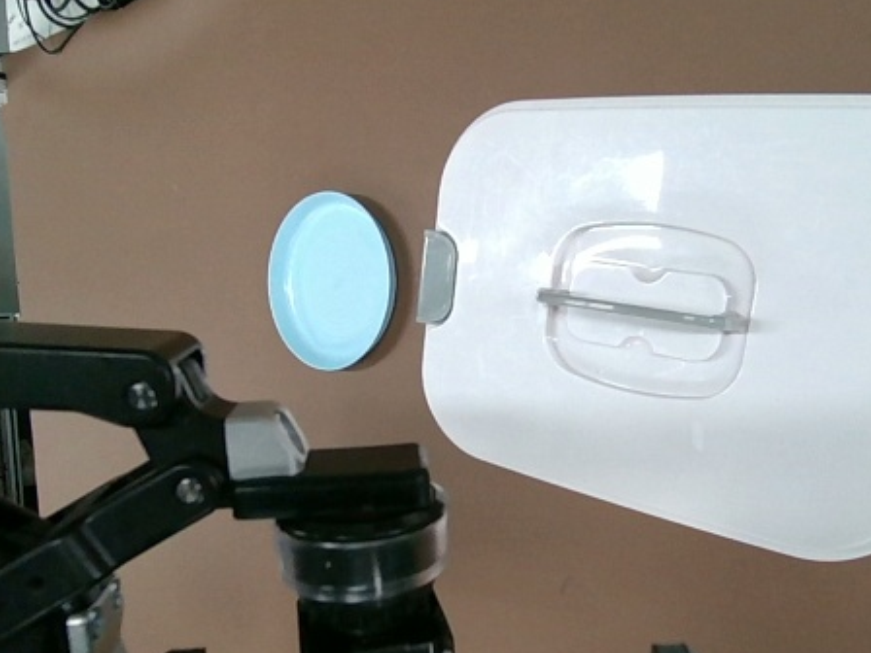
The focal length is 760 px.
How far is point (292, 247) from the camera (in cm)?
81.4
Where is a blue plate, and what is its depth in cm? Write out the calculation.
Location: (329, 271)
Edge pixels: (332, 193), (332, 370)
Span in pixels = 370 - 193 = 177 px
Actual span ≈ 18.1 cm
Distance from the camera = focal length · actual span / span in pixels = 760 · 18.1 / 177 = 77.7 cm
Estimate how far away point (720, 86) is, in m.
0.549
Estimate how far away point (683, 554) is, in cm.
59.5
